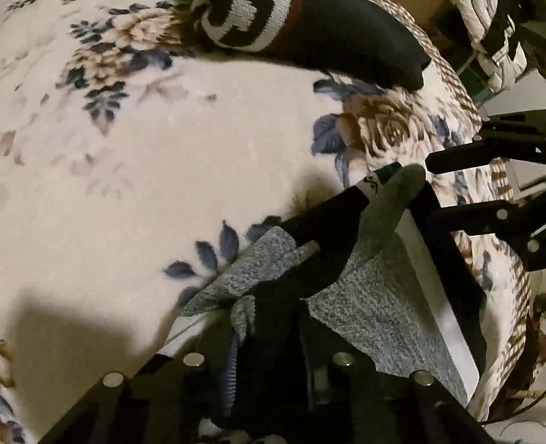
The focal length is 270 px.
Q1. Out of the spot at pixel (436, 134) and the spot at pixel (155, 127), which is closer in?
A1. The spot at pixel (155, 127)

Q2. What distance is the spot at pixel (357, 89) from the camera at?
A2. Roughly 0.252 m

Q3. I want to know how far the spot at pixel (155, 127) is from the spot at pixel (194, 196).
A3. Roughly 0.060 m

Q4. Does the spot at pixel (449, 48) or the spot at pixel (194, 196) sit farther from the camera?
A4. The spot at pixel (449, 48)

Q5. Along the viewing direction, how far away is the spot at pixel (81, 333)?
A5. Roughly 0.114 m

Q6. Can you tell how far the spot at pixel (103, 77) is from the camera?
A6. Roughly 0.160 m

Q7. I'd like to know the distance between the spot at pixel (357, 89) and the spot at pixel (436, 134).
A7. Roughly 0.131 m

